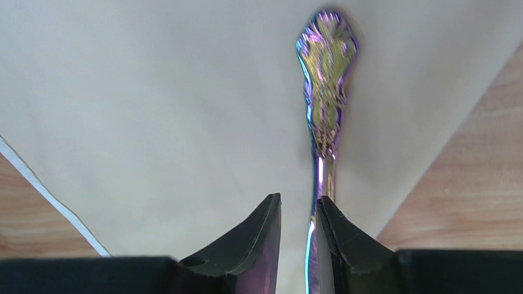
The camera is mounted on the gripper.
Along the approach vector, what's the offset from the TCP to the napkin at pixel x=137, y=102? Roughly 0.056 m
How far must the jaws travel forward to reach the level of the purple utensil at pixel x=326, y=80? Roughly 0.039 m
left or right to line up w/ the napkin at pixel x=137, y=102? Left
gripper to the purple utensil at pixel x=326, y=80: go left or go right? Right
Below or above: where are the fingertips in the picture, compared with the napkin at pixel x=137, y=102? Below
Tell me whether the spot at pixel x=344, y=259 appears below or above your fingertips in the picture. Below
